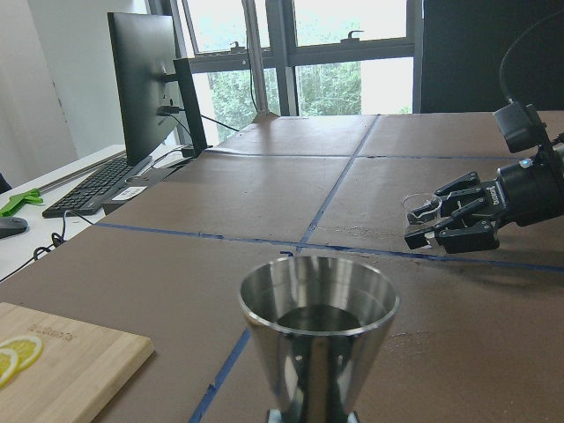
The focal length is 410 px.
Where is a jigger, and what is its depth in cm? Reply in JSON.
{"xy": [320, 313], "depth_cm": 21.4}
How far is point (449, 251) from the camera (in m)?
0.49
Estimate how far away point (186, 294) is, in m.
0.52
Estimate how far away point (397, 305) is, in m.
0.19
